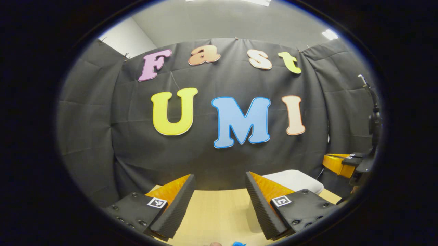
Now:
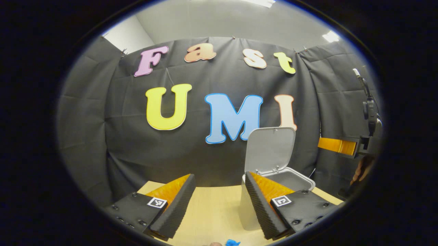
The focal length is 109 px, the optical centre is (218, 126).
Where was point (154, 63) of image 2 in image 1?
[158, 67]
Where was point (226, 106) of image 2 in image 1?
[234, 109]
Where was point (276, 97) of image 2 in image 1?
[283, 99]
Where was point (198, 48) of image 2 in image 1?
[202, 50]
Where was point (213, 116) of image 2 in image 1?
[221, 120]
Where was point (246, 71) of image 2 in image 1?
[252, 73]
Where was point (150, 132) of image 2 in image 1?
[157, 137]
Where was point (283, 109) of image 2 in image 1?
[291, 110]
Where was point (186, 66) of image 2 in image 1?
[191, 69]
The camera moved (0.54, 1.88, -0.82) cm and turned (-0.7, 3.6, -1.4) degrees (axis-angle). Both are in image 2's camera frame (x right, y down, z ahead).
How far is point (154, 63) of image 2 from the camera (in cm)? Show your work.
Match in image 1: (158, 67)
Lens distortion: too large to triangulate
Depth by eye ≈ 62.3 cm
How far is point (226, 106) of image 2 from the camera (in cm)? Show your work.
Match in image 1: (234, 109)
Lens distortion: small
Without the rotation = (234, 109) rotated by (0.7, -3.6, 1.4) degrees = (228, 108)
Disparity in x = 228 − 226 = 2 px, too small to triangulate
Depth by eye ≈ 66.1 cm
